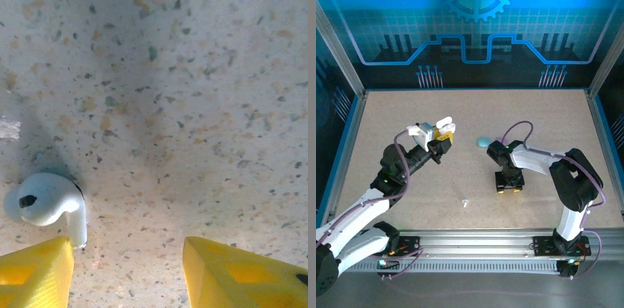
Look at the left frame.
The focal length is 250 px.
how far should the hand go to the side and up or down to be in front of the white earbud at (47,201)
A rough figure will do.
Translate 2 cm to the left and 3 cm up.
